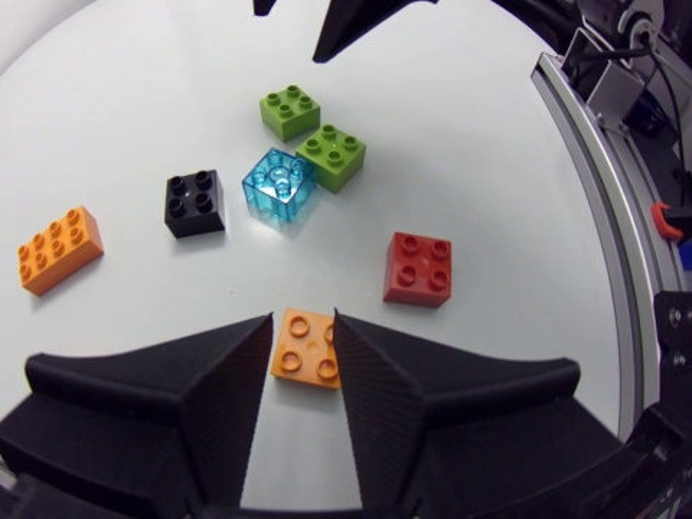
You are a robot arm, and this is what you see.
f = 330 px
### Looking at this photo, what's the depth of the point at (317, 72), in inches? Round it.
10 in

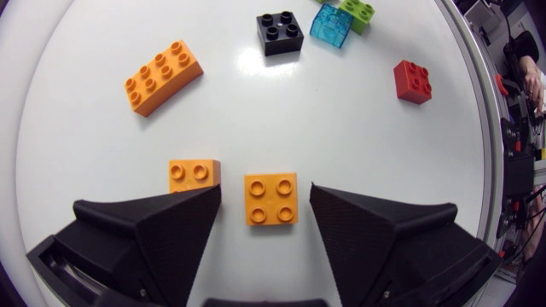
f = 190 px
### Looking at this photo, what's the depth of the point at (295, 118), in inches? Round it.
5 in

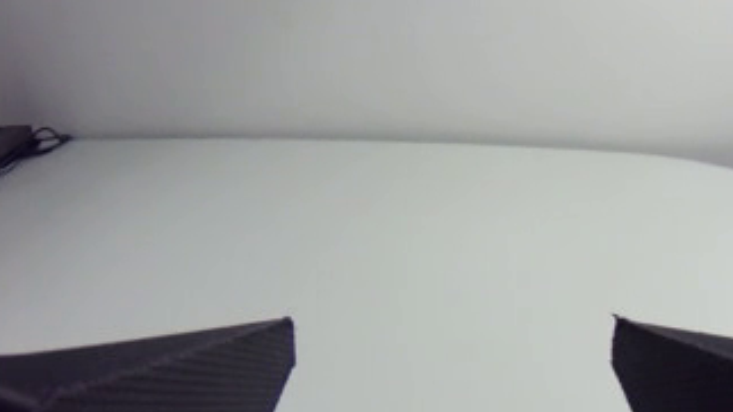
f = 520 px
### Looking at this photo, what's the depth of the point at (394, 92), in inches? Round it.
30 in

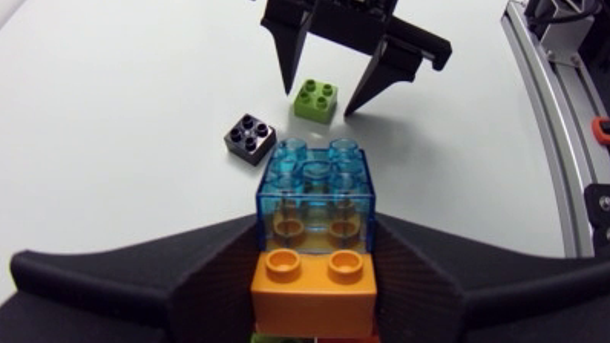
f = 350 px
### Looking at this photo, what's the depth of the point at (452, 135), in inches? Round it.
12 in

